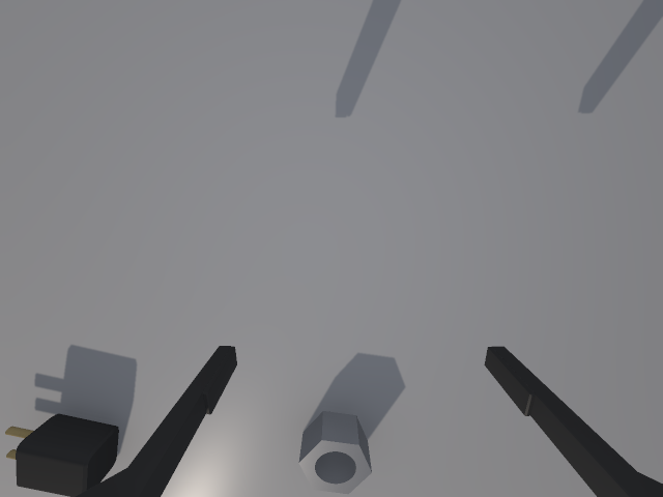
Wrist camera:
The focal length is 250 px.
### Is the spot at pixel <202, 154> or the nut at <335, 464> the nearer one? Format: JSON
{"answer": "spot at pixel <202, 154>"}

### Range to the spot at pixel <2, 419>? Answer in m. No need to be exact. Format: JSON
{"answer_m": 0.17}

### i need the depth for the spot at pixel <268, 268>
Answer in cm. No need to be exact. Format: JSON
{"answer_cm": 15}

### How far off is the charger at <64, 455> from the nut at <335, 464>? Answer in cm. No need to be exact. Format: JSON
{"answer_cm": 16}

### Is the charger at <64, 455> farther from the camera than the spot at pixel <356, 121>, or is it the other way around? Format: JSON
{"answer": "charger at <64, 455>"}

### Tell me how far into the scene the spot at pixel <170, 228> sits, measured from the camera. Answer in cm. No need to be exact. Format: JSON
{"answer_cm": 14}

